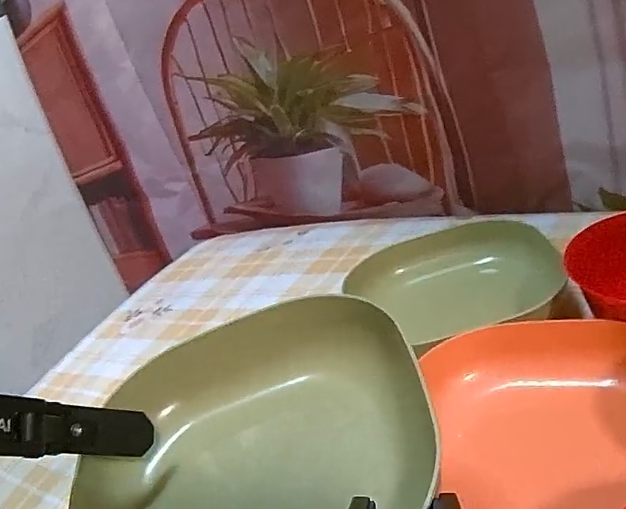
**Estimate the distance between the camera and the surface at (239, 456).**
Roughly 209 mm

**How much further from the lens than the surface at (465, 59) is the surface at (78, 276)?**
Roughly 627 mm

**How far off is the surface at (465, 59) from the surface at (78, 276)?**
Roughly 927 mm

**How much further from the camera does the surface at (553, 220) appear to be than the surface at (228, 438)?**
Roughly 268 mm

